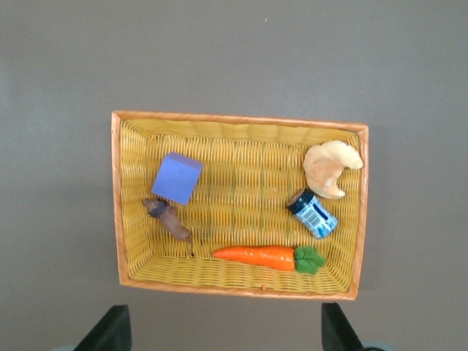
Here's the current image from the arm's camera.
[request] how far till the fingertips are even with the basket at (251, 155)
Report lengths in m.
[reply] That'd be 0.404 metres.
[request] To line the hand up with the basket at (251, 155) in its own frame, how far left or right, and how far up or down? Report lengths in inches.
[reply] You'd move 0.8 inches right and 2.9 inches up.
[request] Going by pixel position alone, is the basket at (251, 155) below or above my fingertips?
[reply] The basket at (251, 155) appears above the fingertips in the photo.
